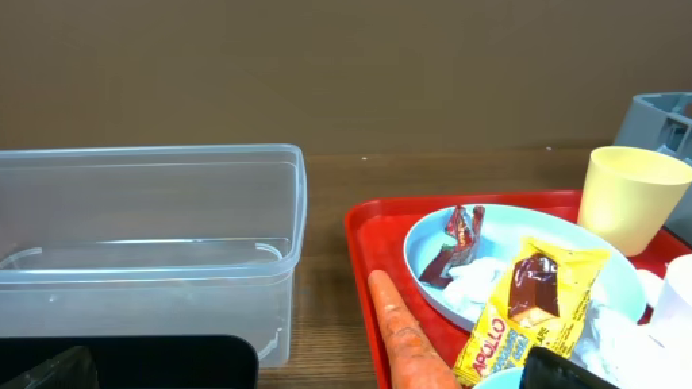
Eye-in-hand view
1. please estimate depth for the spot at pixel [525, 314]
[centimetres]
~27.9 centimetres
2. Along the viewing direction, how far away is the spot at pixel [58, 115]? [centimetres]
~57.2 centimetres
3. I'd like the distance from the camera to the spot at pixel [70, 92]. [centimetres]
~56.0 centimetres
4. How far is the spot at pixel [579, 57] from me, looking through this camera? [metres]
~0.598 metres
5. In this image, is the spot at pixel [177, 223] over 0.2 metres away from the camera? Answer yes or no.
yes
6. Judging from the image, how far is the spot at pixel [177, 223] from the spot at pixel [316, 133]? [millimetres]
~257 millimetres
